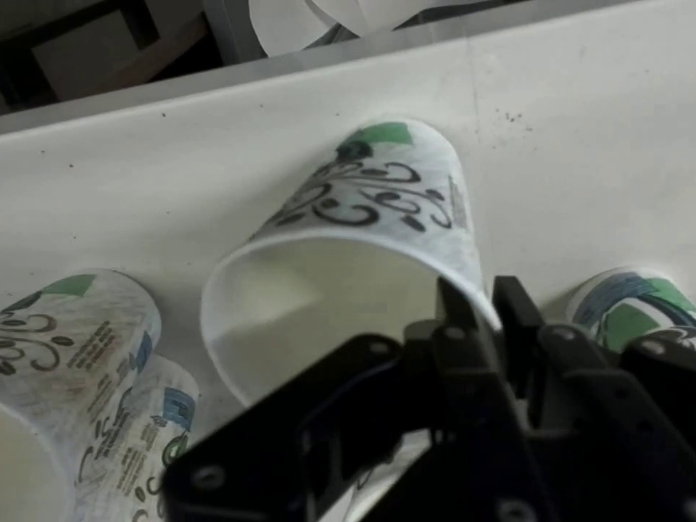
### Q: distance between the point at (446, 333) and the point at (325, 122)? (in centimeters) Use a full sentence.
As the crow flies, the point at (446, 333) to the point at (325, 122) is 13.3 cm.

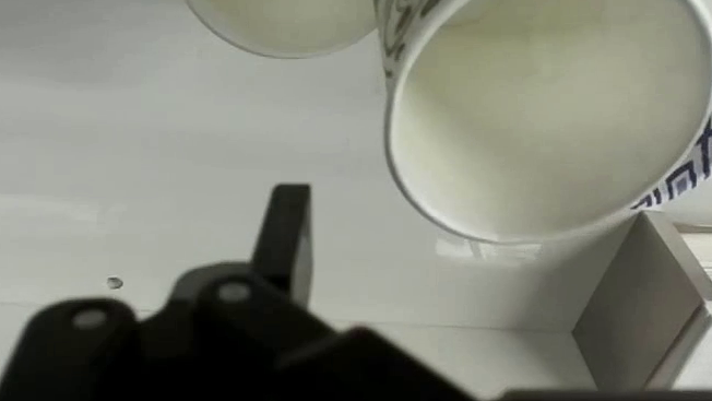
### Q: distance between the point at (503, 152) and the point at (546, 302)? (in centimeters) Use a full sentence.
As the crow flies, the point at (503, 152) to the point at (546, 302) is 57.3 cm.

